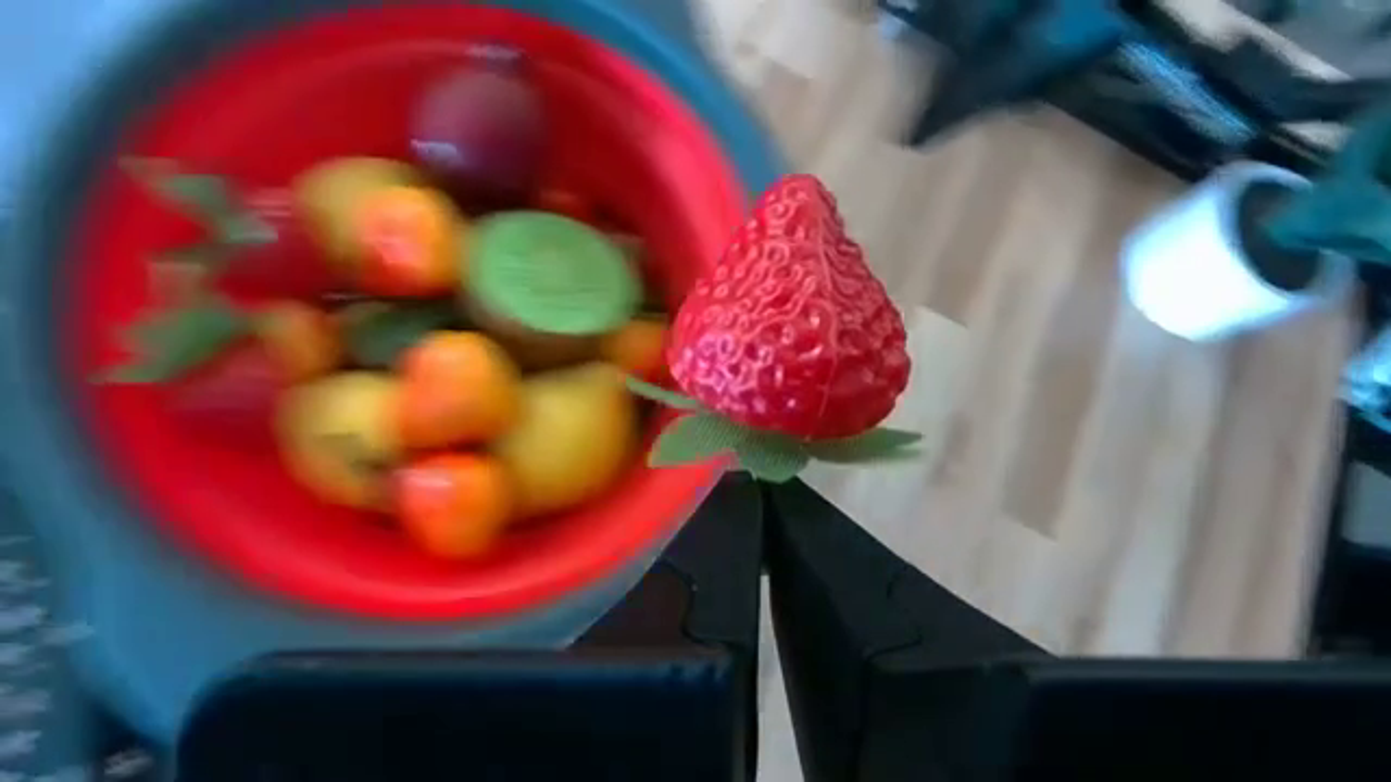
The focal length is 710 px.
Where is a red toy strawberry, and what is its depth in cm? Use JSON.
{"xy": [787, 309], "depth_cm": 9.4}
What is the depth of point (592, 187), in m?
0.25
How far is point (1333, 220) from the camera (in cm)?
39.1
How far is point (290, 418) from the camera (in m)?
0.19
